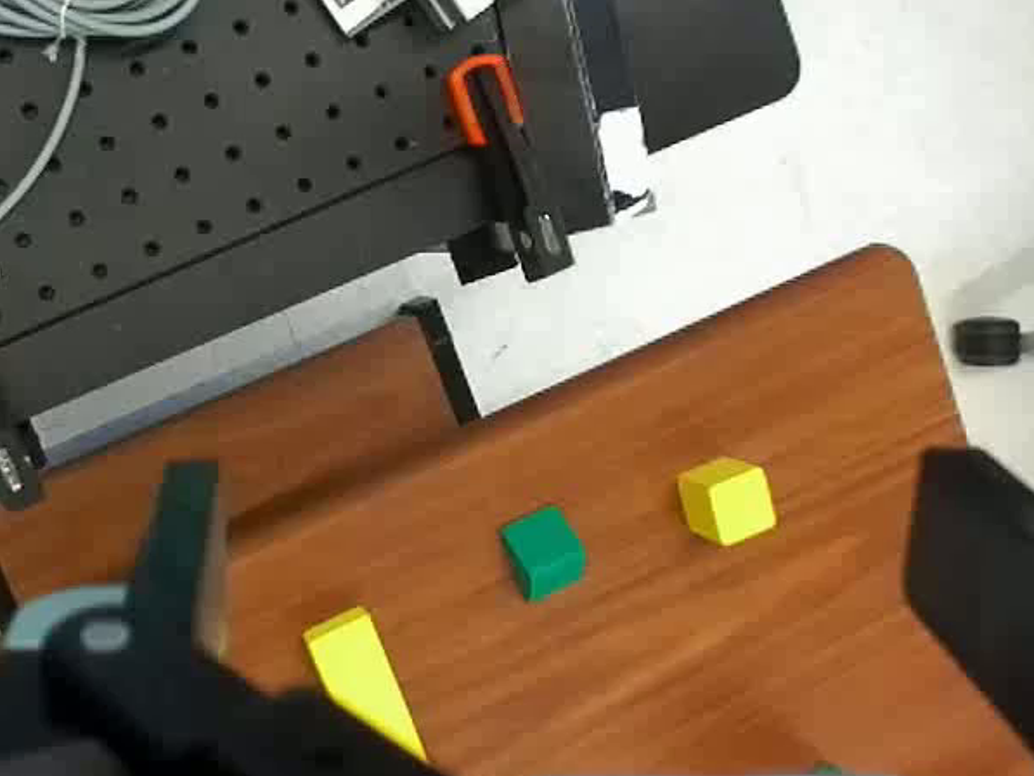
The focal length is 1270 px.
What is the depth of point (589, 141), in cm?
55.9
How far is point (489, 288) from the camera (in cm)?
139.1
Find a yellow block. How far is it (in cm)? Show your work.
Location: (723, 491)
Endpoints: (716, 459), (737, 543)
Size in pixels = sqrt((737 - 716)**2 + (543 - 459)**2) = 87 px
Actual size ~ 4.0 cm
Depth = focal length * actual size / size in pixels = 1270 * 4.0 / 87 = 58.4 cm
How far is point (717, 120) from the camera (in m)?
0.589
